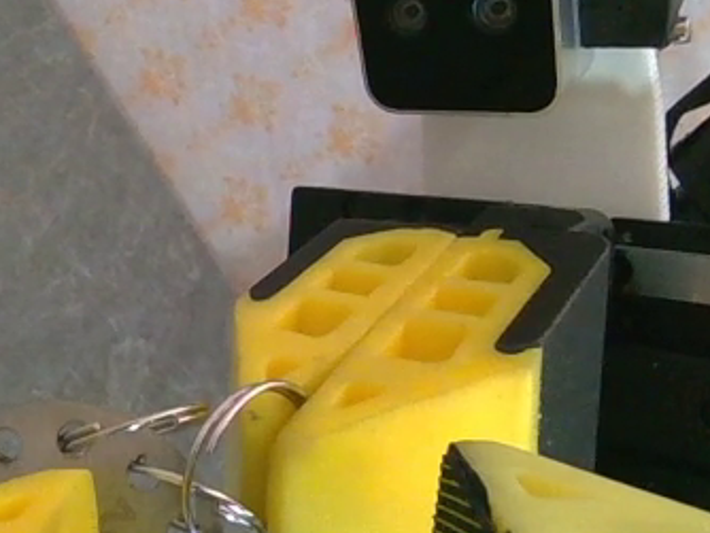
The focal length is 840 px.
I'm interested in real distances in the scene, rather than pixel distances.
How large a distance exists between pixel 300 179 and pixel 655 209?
23.07 inches

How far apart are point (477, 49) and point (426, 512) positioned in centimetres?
9.0

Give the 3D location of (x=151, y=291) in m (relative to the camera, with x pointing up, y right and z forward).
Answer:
(-0.020, -0.156, 0.635)

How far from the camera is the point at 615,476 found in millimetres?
169

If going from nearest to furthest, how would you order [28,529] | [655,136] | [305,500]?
[28,529] < [305,500] < [655,136]

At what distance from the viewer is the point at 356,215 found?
0.185 meters

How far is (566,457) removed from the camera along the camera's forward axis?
129 millimetres

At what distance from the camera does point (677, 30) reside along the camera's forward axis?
157mm

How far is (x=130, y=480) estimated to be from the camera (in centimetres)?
9.9

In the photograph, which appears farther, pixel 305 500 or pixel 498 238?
pixel 498 238

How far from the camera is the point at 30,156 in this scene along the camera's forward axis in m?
0.580

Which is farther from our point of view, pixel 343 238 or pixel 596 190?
pixel 596 190

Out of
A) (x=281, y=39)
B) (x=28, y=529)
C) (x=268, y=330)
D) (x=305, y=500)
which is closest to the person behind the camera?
(x=28, y=529)

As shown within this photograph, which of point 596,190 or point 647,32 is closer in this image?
point 647,32

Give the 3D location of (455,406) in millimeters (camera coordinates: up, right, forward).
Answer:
(-17, 12, 109)

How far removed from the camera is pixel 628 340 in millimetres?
170

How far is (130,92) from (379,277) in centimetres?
67.7

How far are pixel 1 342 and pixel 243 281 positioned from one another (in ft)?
1.085

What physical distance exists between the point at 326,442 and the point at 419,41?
0.299ft

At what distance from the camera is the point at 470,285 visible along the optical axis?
134mm

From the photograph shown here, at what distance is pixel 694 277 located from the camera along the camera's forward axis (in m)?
0.163

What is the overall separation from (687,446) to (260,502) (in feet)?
0.295

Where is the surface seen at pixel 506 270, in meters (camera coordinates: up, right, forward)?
(0.000, 0.024, 0.141)
